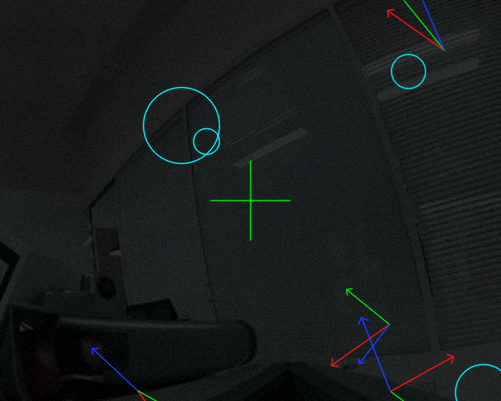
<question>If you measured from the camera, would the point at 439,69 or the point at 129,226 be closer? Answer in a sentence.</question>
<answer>The nearer one is the point at 439,69.</answer>
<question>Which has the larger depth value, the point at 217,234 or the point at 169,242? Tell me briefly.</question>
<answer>Probably the point at 169,242.</answer>
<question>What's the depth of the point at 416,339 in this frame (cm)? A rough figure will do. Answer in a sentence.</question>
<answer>Its depth is about 66 cm.</answer>
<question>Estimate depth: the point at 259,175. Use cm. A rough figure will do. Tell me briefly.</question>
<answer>Looks like 119 cm.</answer>
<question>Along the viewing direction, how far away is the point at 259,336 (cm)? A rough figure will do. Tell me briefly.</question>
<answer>Close to 109 cm.</answer>
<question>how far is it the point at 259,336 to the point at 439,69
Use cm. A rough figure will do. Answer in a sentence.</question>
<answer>They're about 140 cm apart.</answer>
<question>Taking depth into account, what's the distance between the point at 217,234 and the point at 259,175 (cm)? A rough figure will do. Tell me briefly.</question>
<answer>Approximately 39 cm.</answer>
